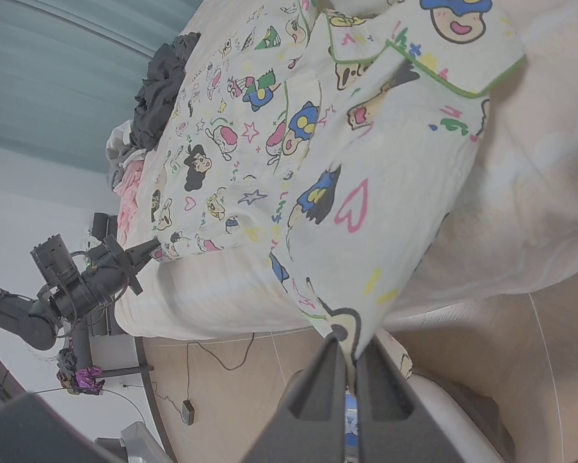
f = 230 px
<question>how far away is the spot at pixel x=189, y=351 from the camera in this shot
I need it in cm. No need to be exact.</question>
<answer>134 centimeters</answer>
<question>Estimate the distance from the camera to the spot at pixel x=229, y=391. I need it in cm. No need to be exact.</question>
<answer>103 centimeters</answer>
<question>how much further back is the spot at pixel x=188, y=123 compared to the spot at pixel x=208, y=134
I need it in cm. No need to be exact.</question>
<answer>11 centimeters</answer>
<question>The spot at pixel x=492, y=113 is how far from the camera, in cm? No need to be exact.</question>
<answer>9 centimeters</answer>
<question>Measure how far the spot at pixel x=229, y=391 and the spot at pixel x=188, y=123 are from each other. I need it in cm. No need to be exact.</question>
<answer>115 centimeters</answer>
